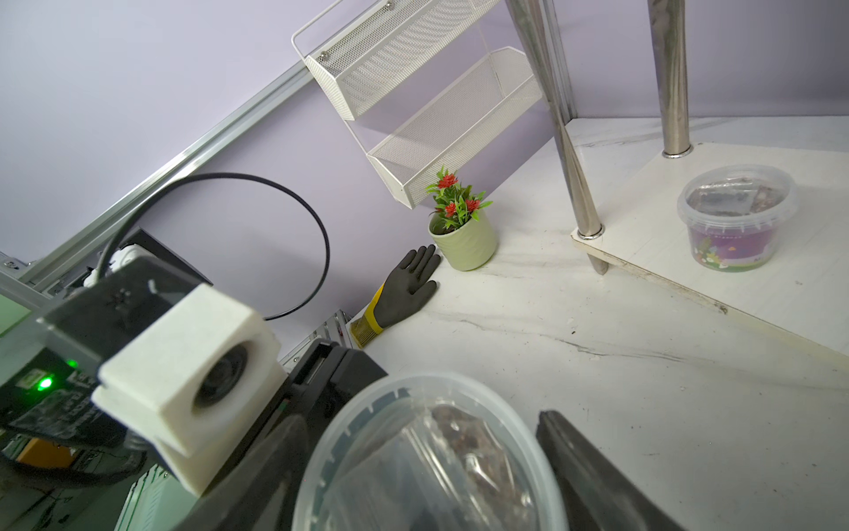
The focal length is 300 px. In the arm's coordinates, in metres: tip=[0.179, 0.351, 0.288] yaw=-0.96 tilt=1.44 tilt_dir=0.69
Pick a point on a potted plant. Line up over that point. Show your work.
Potted plant: pixel (461, 229)
Where the gripper would land: (421, 428)
Offset right in the image ≈ -0.017 m (measured in the arm's xy plane; from this camera angle, the point appears right of the landing spot)
Offset up in the image ≈ 0.377 m
Image right, in the arm's axes = (cos(yaw), sin(yaw)) = (cos(-0.96), sin(-0.96)) = (0.574, -0.819)
Image up, in the arm's axes = (-sin(yaw), cos(yaw)) = (0.819, 0.574)
Move = offset right · image right + offset up · image up = -0.017 · (0.574, -0.819) + 0.377 · (0.819, 0.574) = (0.299, 0.230) m
Goal = tip + move = (0.179, 0.351) + (0.299, 0.230) = (0.478, 0.581) m
Distance to move = √(0.299² + 0.230²) = 0.377 m
Already lined up (within 0.02 m)? 0.377 ≥ 0.02, so no
